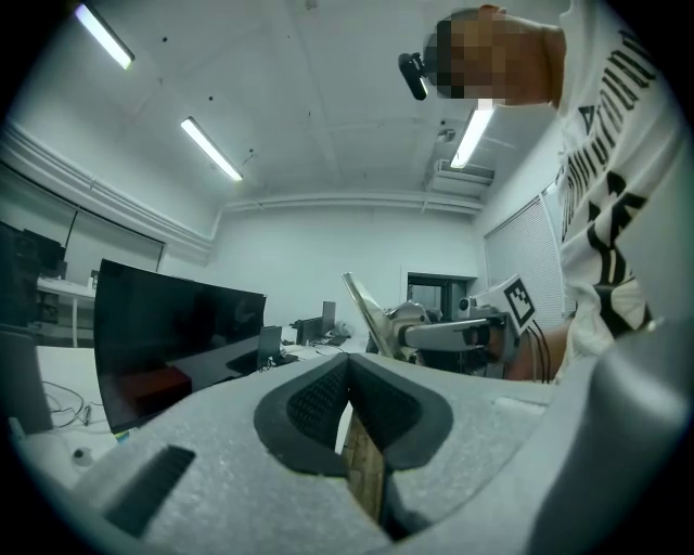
At what distance from the camera does the spot at (307, 152) appear?
2.30m
Is the spot at (226, 146) set back farther from the camera than the spot at (210, 176)? Yes or no?
No
Estimate the distance between the camera and the spot at (268, 154).
2.30m
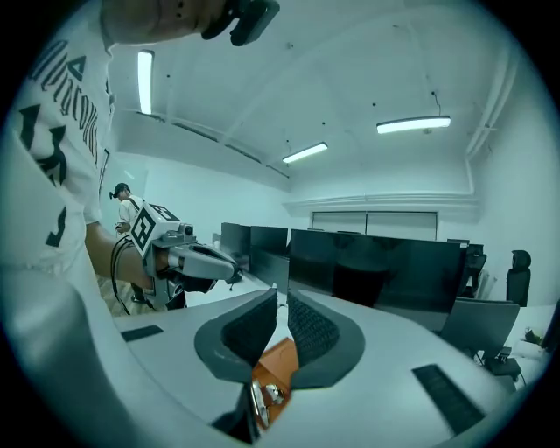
At what distance from the camera does the spot at (231, 193) appear?
3.51m
Is the spot at (234, 183) set back farther from the camera than the spot at (185, 188)? Yes or no?
Yes
Estimate the distance between the camera and the spot at (287, 132).
2.89m
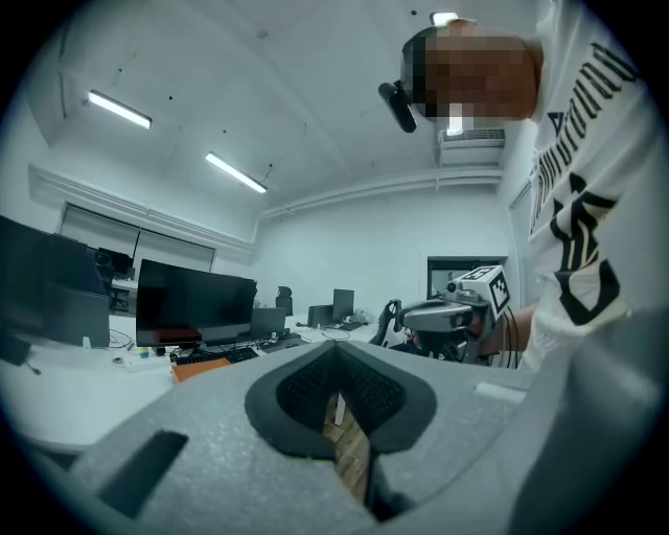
At what distance from the camera does the spot at (191, 202) appear?
2.65m
Is the spot at (372, 198) set back farther from the camera than the spot at (330, 145)? Yes or no?
Yes
Estimate the distance between the camera and the spot at (436, 259).
2.17m
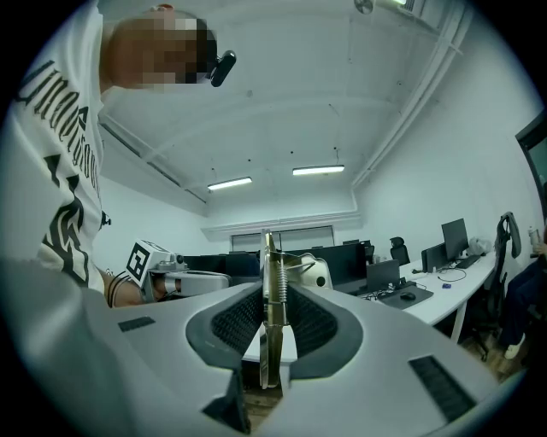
At what distance from the camera does the spot at (185, 201) appear?
3.77m
Is the spot at (192, 205) set back farther from the camera than the spot at (389, 170)? Yes or no?
Yes
Estimate the distance between the camera and the spot at (363, 209).
3.81m
